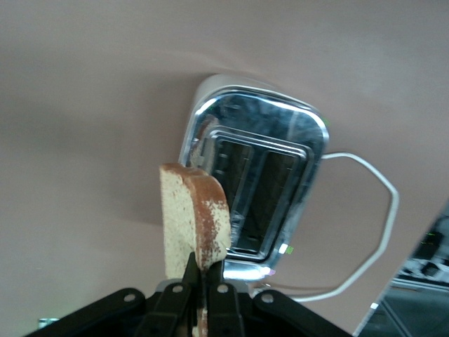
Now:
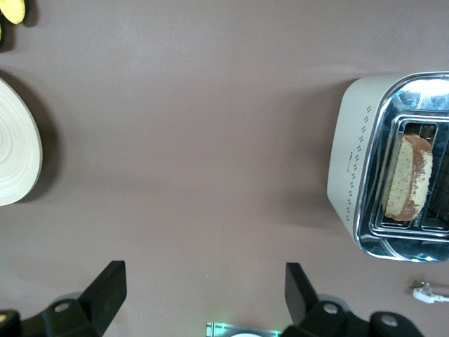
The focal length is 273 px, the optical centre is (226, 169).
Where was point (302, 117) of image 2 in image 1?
[154, 105]
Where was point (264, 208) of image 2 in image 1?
[108, 200]
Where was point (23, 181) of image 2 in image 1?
out of view
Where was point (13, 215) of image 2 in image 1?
out of view
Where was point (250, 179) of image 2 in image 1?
[91, 167]
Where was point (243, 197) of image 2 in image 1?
[83, 186]
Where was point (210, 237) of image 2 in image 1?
[42, 227]
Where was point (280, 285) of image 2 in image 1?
[125, 281]
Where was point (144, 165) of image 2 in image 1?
out of view
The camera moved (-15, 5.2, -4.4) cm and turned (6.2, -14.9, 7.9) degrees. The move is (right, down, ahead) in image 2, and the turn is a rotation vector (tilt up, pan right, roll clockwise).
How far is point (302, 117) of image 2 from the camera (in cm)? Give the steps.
In image 1: (154, 105)
Lens distortion: small
Without the rotation = (154, 105) rotated by (-6.2, 14.9, -7.9) degrees = (221, 142)
Disparity in x = 221 - 302 = -81 px
Pixels from centre = 221 - 226 = -5 px
Depth = (focal length × move right - pixels from centre × move ahead) / disparity = (273 × (-15) - (-5) × (-4.4)) / (-81) = (-4095 - 22) / (-81) = -4117 / (-81) = 50.8 cm
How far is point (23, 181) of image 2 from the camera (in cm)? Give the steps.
In image 1: out of view, so can't triangulate
Depth by eye ≈ 56.7 cm
